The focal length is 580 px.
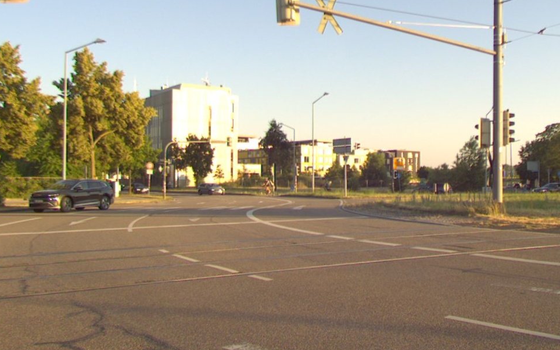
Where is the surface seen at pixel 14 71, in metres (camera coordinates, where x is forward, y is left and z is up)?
(33.61, 14.51, 5.54)

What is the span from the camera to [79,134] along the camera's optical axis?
134 ft

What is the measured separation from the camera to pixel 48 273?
974cm

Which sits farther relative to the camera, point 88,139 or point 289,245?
point 88,139

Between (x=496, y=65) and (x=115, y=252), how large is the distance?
1315cm

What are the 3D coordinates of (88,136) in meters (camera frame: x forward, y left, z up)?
(43.22, 13.62, 2.67)

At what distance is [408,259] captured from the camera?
10.00 metres

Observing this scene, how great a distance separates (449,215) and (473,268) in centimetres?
1096

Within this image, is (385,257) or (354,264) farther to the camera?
(385,257)

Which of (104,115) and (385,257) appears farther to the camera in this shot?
(104,115)

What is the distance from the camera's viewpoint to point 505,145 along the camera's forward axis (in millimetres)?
18617

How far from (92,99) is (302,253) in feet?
111

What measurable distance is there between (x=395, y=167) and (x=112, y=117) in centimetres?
3943

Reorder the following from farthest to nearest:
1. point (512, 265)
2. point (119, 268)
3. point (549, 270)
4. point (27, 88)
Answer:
point (27, 88) → point (119, 268) → point (512, 265) → point (549, 270)

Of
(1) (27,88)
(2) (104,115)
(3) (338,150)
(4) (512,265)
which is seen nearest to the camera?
(4) (512,265)

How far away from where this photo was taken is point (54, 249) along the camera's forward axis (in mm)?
13314

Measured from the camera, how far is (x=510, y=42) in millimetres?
18029

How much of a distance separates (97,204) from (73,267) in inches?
872

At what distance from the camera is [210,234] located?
1592 cm

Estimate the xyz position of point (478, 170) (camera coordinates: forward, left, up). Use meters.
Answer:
(74.56, -26.45, 0.53)

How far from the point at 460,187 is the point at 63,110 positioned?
53.5 meters

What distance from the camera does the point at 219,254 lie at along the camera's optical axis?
1165 cm

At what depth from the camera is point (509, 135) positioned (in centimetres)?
1857
